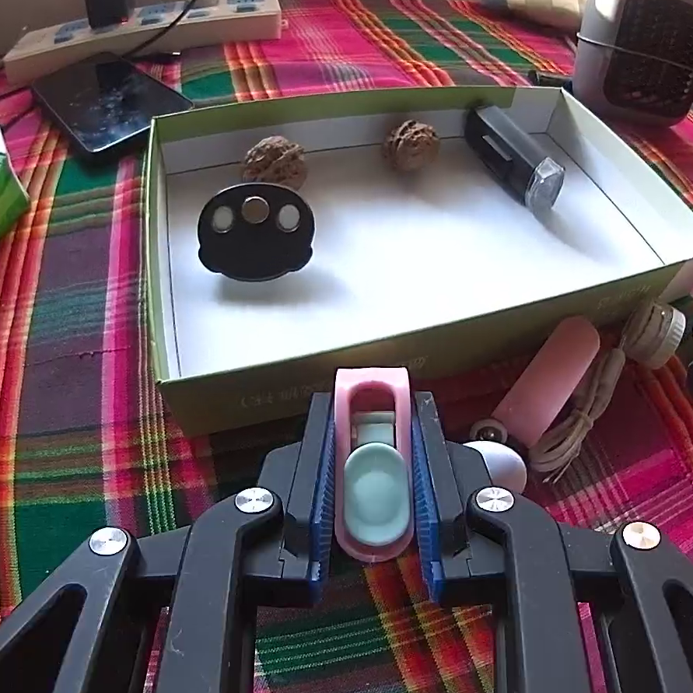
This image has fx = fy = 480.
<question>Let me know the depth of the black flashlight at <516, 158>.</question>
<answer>It's 22.8 centimeters away.</answer>
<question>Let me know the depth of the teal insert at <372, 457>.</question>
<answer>It's 10.1 centimeters away.</answer>
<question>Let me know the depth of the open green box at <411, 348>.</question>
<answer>It's 14.3 centimeters away.</answer>
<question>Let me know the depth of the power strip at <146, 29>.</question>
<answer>It's 32.2 centimeters away.</answer>
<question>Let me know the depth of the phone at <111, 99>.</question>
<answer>It's 26.4 centimeters away.</answer>
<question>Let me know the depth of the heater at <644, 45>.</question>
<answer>It's 27.6 centimeters away.</answer>
